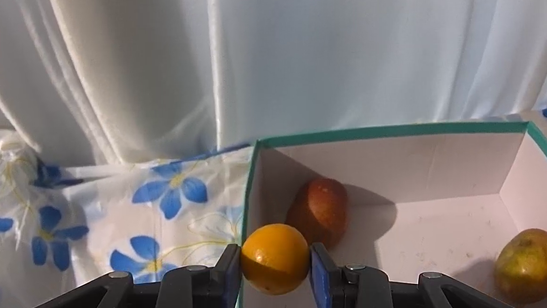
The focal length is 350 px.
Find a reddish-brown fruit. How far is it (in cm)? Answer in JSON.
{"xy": [317, 211], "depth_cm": 30.1}
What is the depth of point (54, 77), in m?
0.351
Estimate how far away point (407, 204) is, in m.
0.362
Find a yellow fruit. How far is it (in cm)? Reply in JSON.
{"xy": [275, 260], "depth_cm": 12.8}
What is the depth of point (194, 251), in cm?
34.9
